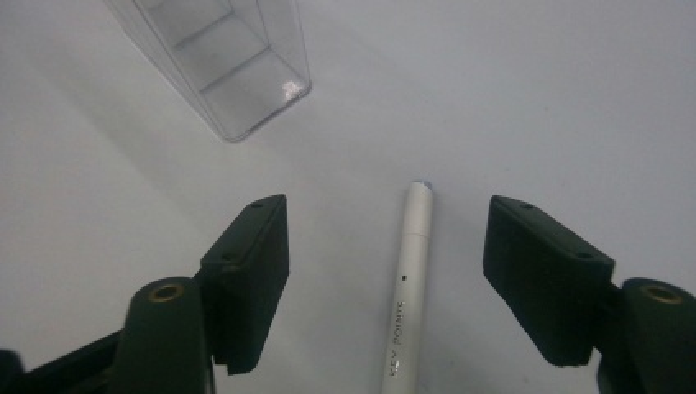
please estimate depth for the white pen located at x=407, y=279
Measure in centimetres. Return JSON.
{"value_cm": 14.8}

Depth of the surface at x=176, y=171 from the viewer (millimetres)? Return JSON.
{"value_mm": 185}

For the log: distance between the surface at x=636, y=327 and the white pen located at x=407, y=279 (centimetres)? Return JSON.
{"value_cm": 9.5}

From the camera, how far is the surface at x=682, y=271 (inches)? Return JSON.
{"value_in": 6.2}

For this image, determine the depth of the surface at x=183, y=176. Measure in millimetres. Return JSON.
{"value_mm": 184}

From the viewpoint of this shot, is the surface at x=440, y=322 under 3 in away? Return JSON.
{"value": false}

